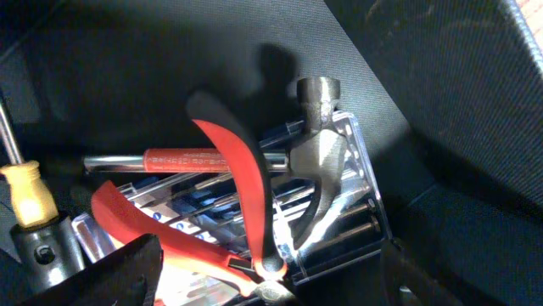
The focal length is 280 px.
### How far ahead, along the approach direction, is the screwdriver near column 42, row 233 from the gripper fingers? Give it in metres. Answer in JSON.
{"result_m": 0.006}

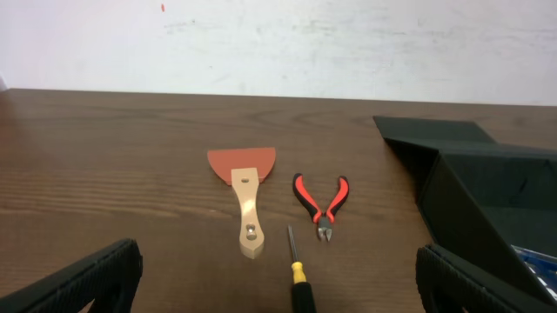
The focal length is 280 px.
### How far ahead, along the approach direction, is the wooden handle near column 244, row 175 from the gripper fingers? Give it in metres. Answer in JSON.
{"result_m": 0.248}

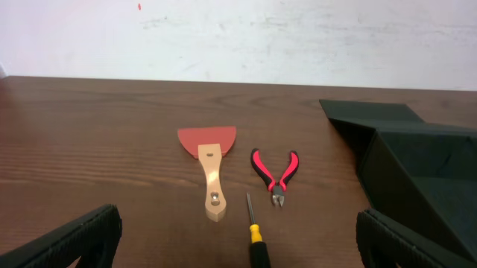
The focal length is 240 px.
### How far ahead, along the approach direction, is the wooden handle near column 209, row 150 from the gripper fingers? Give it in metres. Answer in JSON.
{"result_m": 0.248}

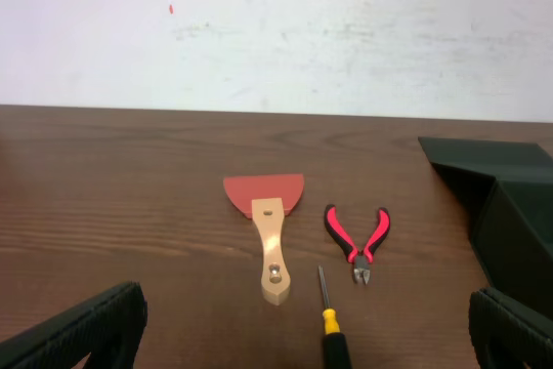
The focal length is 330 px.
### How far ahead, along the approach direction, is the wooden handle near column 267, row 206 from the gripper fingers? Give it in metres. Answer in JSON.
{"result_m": 0.248}

